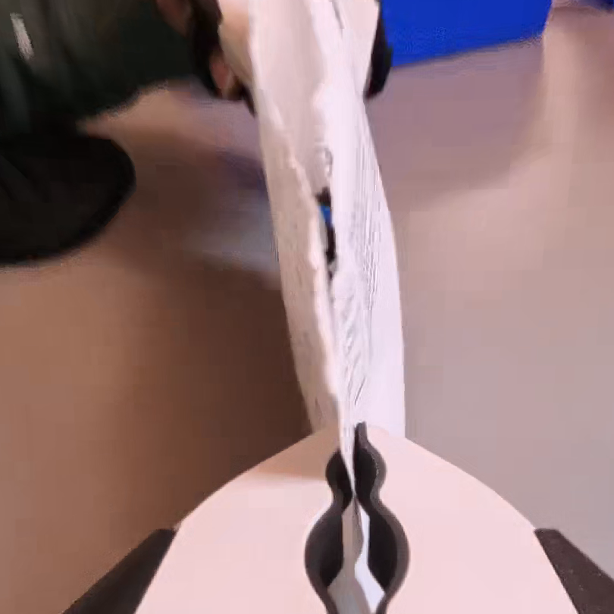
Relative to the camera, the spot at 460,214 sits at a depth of 37.3 cm.
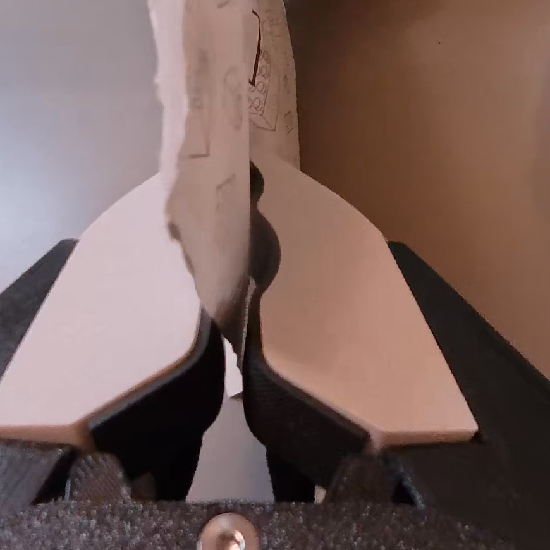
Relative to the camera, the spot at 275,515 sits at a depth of 5.6 cm.
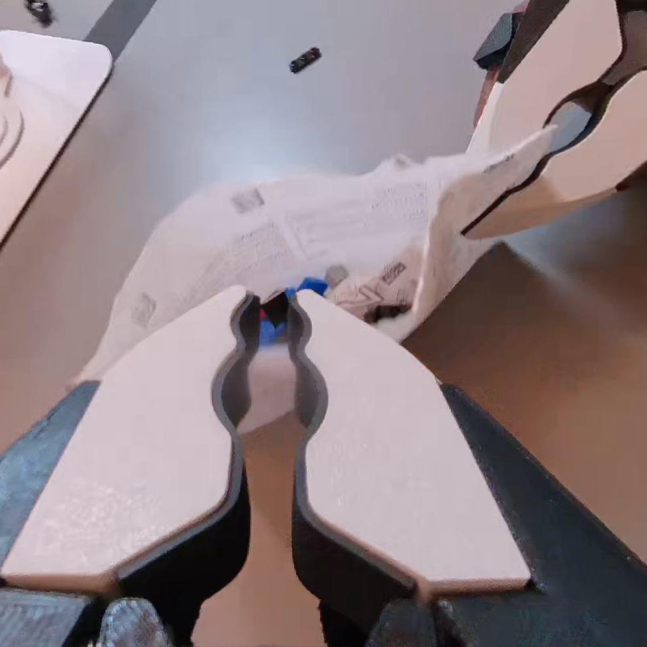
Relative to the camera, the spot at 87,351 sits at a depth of 32.1 cm.
